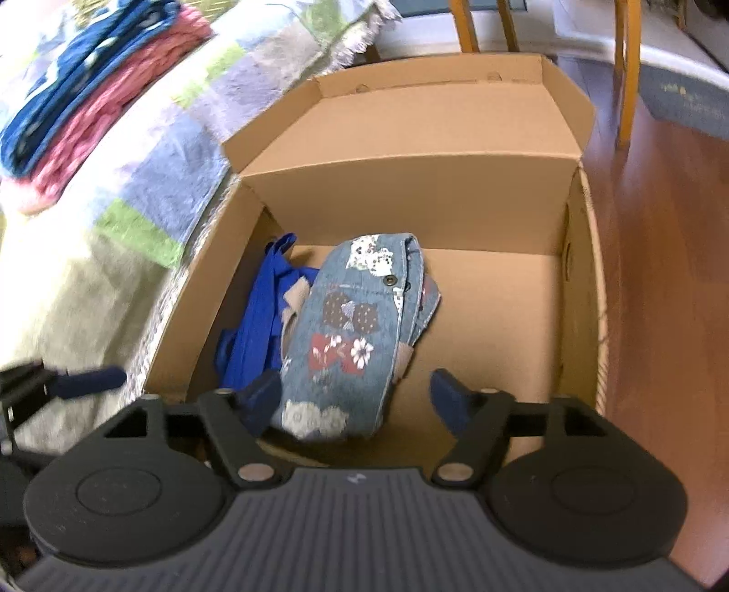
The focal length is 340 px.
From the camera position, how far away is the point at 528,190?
0.227 m

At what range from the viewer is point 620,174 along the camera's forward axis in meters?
0.458

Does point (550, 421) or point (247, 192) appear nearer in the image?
point (550, 421)

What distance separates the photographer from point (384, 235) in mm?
275

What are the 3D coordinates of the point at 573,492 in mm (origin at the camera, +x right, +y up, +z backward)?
(39, -36, -46)

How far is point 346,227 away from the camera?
1.077ft

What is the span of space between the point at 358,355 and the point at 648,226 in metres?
0.523

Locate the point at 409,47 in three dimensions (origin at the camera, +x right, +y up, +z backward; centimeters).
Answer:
(16.3, 84.4, -90.7)

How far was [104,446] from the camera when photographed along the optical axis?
0.172 ft

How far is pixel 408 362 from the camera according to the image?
0.263 meters

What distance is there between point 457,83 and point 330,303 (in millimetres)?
308

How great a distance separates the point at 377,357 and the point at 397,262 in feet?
0.249

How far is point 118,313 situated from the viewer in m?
0.328

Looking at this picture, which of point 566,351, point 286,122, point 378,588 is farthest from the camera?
point 286,122

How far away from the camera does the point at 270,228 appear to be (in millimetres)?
346

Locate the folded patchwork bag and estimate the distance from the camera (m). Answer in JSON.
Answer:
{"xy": [345, 336], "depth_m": 0.249}

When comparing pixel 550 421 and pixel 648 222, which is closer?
pixel 550 421

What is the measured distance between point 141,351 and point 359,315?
1.025 feet
